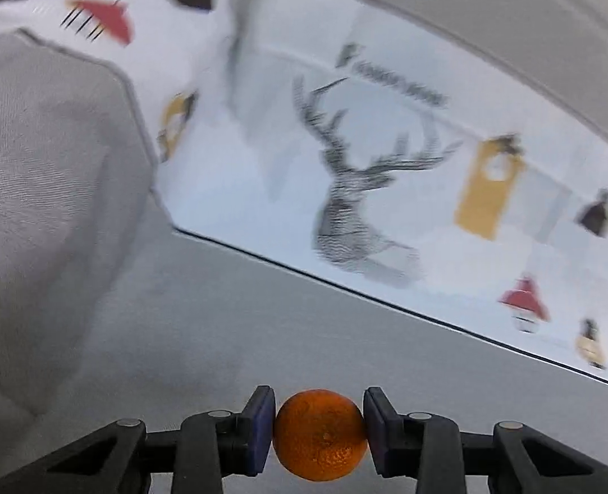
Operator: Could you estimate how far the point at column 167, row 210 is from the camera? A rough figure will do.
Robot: Around 37cm
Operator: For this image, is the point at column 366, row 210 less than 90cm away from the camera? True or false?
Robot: True
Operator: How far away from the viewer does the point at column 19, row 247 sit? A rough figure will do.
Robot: Around 18cm
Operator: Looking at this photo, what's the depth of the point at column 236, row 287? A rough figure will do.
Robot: Around 36cm
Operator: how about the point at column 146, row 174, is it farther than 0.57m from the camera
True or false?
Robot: False
